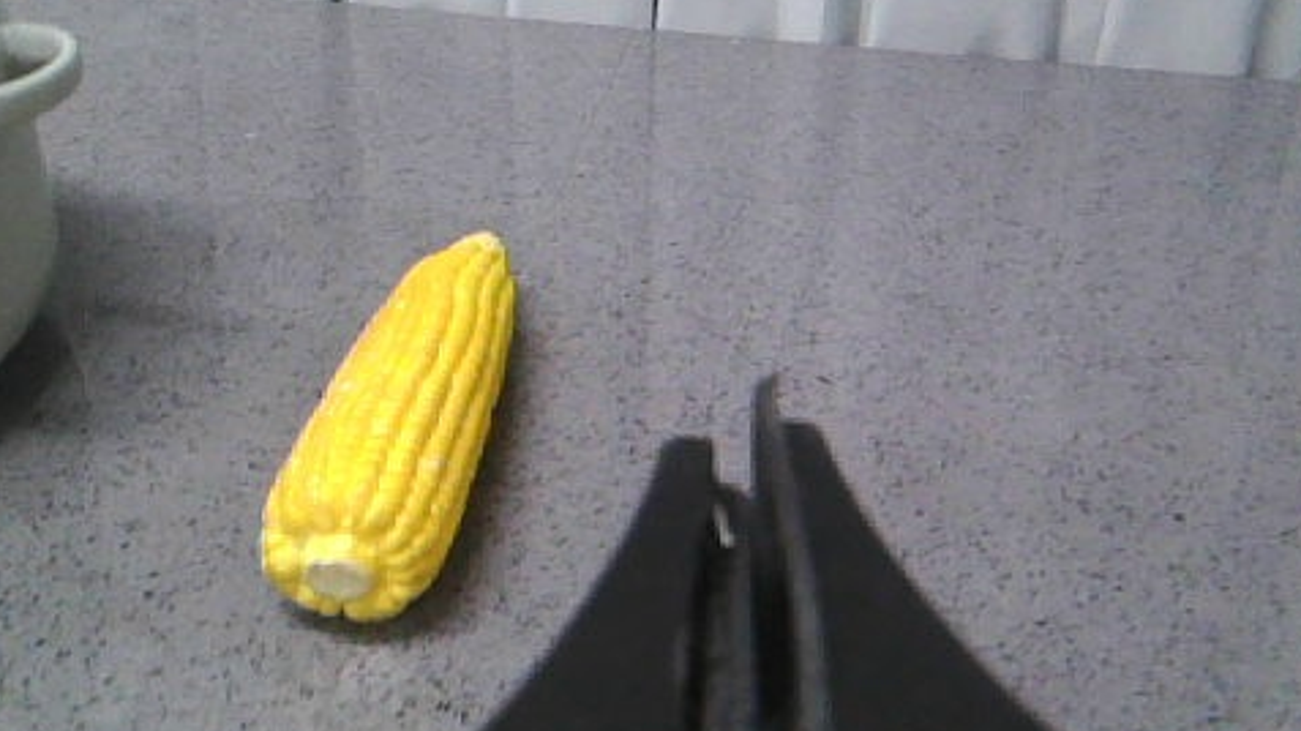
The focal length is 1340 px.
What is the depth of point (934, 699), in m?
0.074
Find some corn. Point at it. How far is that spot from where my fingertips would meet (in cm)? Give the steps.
Where the fingertips would meet: pixel (754, 536), depth ≈ 11.7 cm
Corn: pixel (396, 418), depth ≈ 37.5 cm
Ahead = object depth - fingertip depth = 37.5 - 11.7 = 25.8 cm
Right of the fingertips ≈ -9.3 cm
Down from the fingertips ≈ 3.8 cm
Distance = sqrt(ahead^2 + right^2 + down^2) = sqrt(25.8^2 + (-9.3)^2 + 3.8^2) = 27.7 cm
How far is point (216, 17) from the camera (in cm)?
78.9
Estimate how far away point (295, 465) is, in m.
0.362
